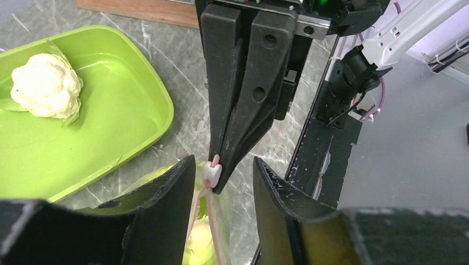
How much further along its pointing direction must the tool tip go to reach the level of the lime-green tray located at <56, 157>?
15.8 cm

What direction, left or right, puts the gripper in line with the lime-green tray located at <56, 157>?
left

